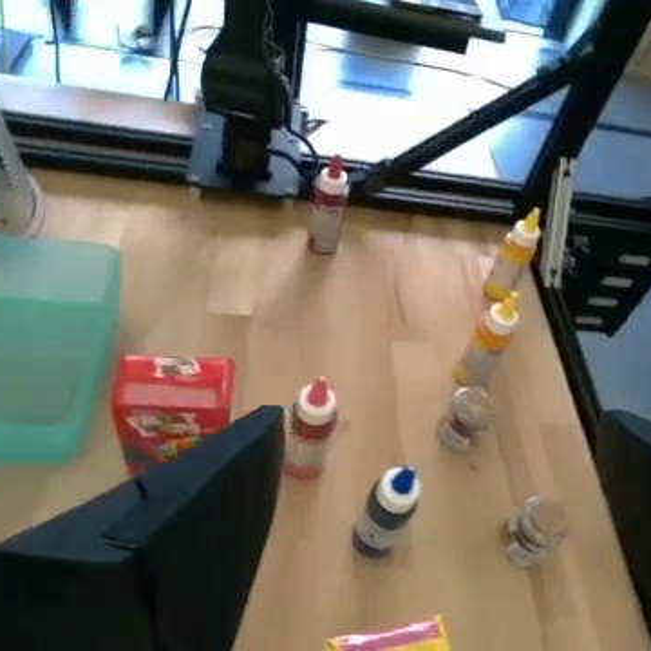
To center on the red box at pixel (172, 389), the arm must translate left.
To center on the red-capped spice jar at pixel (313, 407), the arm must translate left.
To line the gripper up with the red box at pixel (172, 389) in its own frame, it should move 14.6 centimeters left and 10.6 centimeters down.
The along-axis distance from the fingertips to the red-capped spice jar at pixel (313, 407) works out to 27.8 centimeters.
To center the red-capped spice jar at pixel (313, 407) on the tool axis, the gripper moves 6.2 centimeters left and 13.8 centimeters down.
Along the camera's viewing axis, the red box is 37.0 centimeters out.
